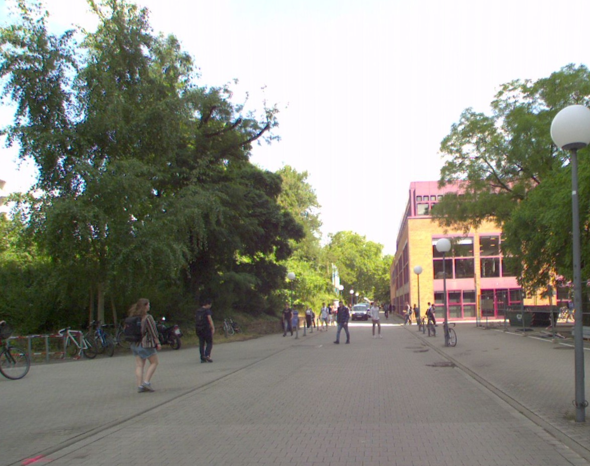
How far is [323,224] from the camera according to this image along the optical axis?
6837 cm

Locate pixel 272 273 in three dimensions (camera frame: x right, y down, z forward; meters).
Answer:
(-1.20, 2.54, 30.13)

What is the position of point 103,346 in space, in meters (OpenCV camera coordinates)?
(-6.22, 3.81, 17.02)

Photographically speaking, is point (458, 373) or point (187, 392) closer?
point (187, 392)

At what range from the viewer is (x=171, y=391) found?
9.23m

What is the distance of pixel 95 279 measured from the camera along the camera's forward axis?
2131 centimetres

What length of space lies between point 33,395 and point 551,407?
8839 millimetres

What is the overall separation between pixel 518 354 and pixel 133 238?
42.7ft

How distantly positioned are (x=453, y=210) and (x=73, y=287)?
20204mm

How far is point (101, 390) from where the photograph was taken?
9743 millimetres

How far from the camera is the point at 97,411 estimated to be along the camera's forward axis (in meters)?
7.65

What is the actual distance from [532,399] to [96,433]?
20.0 feet

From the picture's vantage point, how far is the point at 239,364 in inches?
530

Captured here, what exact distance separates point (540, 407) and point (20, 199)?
18.1 metres

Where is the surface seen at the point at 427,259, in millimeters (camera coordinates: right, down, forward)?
(11774, 2231, 41762)

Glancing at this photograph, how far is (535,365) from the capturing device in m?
10.2

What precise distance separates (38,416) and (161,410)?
5.53ft

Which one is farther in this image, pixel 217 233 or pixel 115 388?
pixel 217 233

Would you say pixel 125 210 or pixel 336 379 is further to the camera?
pixel 125 210

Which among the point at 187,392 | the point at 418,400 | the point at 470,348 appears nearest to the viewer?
the point at 418,400

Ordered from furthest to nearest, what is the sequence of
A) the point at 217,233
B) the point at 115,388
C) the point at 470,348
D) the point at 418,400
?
1. the point at 217,233
2. the point at 470,348
3. the point at 115,388
4. the point at 418,400

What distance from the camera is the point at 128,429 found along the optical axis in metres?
6.39

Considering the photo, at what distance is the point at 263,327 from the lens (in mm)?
29652
